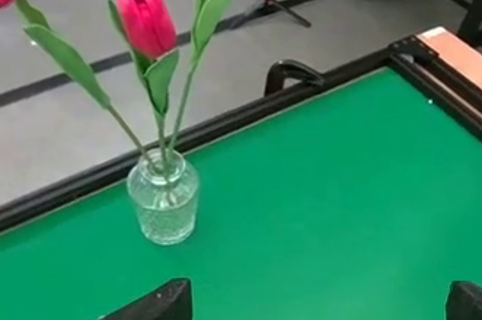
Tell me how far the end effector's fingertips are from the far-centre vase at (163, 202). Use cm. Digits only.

37.4

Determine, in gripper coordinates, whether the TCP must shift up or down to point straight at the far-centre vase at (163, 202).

down

